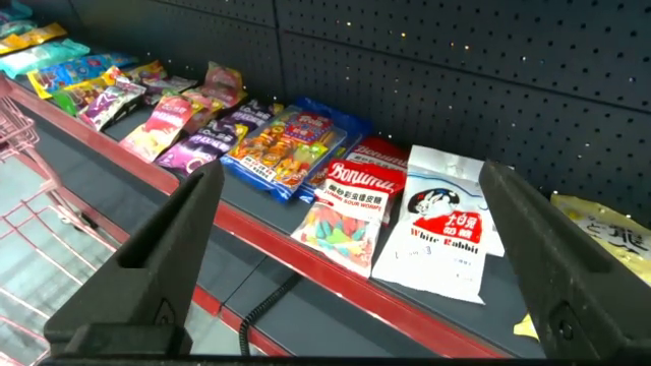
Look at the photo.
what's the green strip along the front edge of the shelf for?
that strip is red, not green
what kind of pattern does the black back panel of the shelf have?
rows of small holes
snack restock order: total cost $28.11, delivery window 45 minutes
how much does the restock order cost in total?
the restock order costs $28.11 in total.
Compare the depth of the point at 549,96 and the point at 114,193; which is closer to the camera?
The point at 549,96
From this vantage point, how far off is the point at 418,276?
43.3 cm
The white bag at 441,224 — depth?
46.0 cm
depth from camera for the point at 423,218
46.4 cm
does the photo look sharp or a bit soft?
a bit soft and low-res
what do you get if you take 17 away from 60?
43
